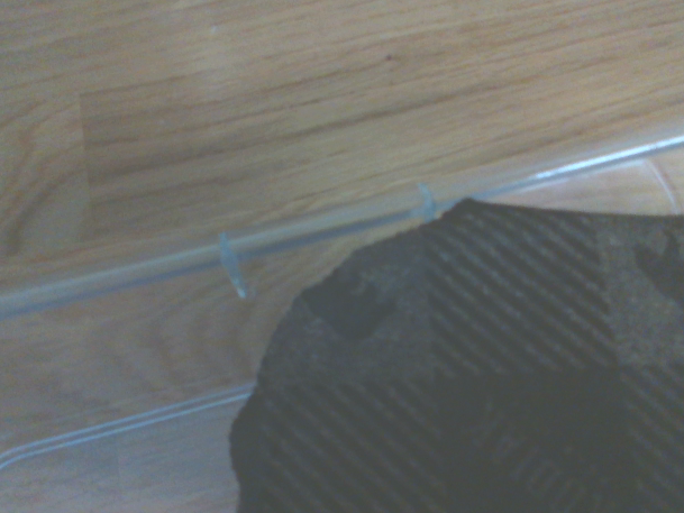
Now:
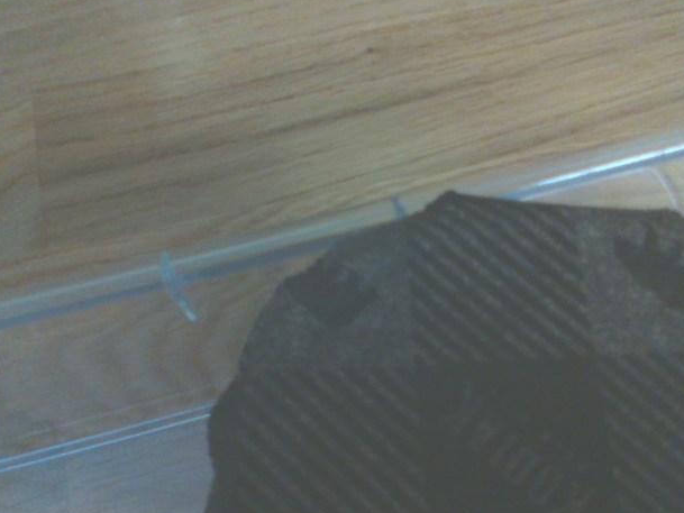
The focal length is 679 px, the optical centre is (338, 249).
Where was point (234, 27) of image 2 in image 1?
[263, 36]
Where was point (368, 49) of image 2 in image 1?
[388, 57]
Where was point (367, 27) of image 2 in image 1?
[387, 36]
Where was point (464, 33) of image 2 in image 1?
[476, 41]
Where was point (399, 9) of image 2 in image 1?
[416, 20]
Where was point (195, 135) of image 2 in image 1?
[230, 136]
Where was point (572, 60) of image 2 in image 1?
[576, 67]
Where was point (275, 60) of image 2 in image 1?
[302, 67]
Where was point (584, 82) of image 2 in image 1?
[587, 87]
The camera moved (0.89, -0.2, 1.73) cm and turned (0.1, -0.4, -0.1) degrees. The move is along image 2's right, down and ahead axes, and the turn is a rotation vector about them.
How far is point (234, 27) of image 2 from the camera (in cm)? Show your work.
In image 1: (263, 36)
Lens distortion: small
Without the rotation = (263, 36) rotated by (-0.1, 0.4, 0.1) degrees = (268, 37)
Parallax in x = 268 - 234 = 34 px
Pixels from centre = 268 - 338 = -70 px
Depth = (focal length · move right - pixels from centre · move ahead) / parallax = (679 · 0.89 - (-70) · 1.73) / 34 = (604.31 - (-121.1)) / 34 = 725.41 / 34 = 21.3 cm
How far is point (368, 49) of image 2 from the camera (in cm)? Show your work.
In image 1: (388, 57)
Lens distortion: small
Without the rotation = (388, 57) rotated by (-0.1, 0.4, 0.1) degrees = (393, 58)
Parallax in x = 393 - 368 = 25 px
Pixels from centre = 393 - 338 = 55 px
Depth = (focal length · move right - pixels from centre · move ahead) / parallax = (679 · 0.89 - 55 · 1.73) / 25 = (604.31 - 95.15) / 25 = 509.16 / 25 = 20.4 cm
